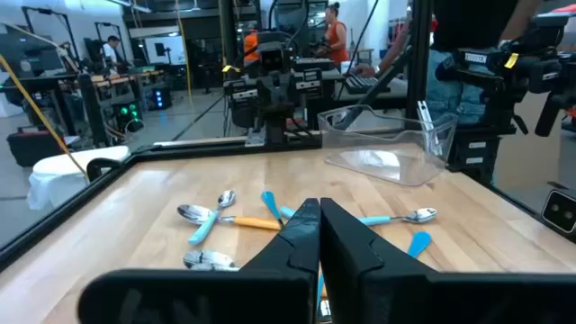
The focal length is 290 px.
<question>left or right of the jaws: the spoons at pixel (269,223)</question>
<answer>Left</answer>
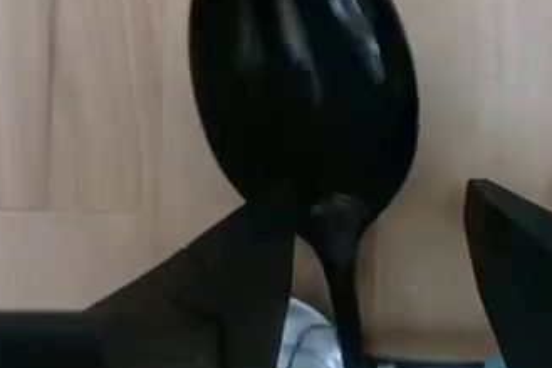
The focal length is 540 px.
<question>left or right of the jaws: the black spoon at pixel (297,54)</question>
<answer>Left</answer>
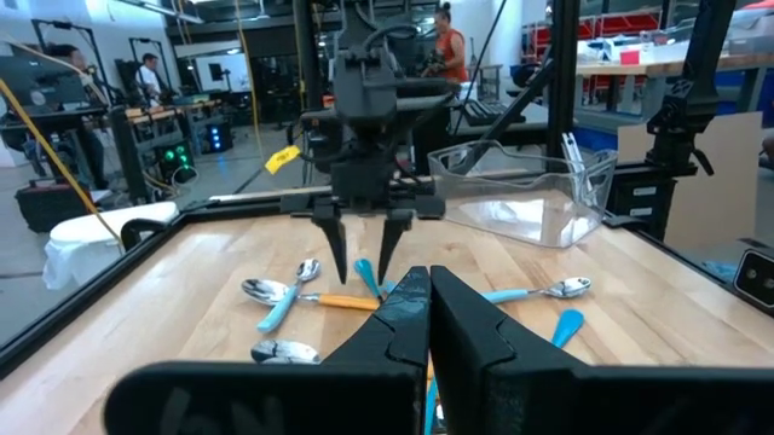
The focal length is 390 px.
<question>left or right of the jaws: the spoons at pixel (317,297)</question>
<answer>Left</answer>
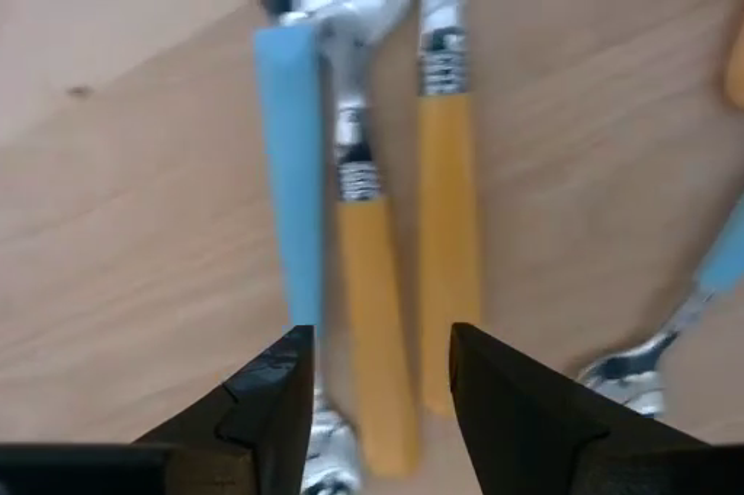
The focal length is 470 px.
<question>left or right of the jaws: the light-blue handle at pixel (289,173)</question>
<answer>Left</answer>
